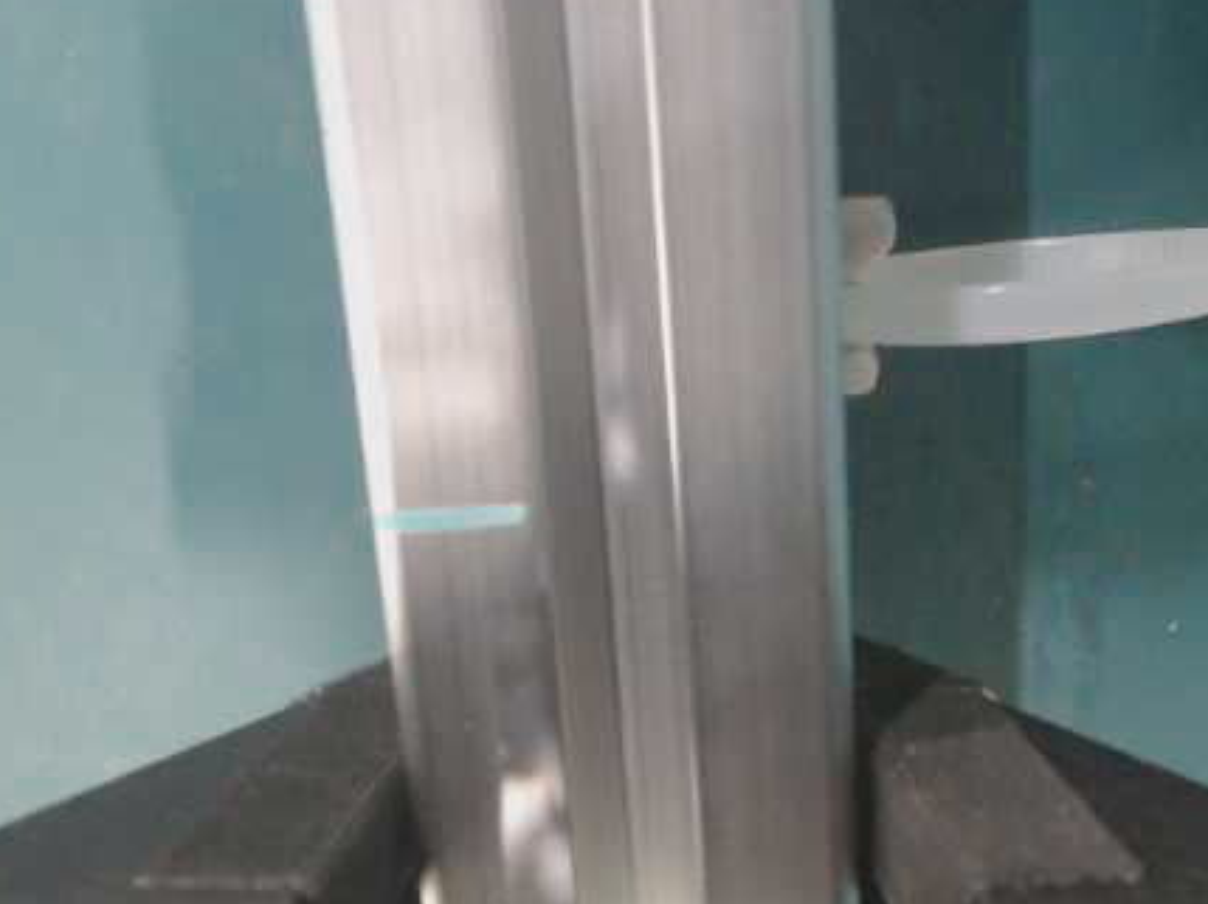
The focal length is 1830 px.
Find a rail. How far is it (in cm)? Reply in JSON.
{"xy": [592, 299], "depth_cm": 11.3}
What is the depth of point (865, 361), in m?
0.167
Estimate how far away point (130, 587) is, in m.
0.182
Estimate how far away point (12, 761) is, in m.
0.190
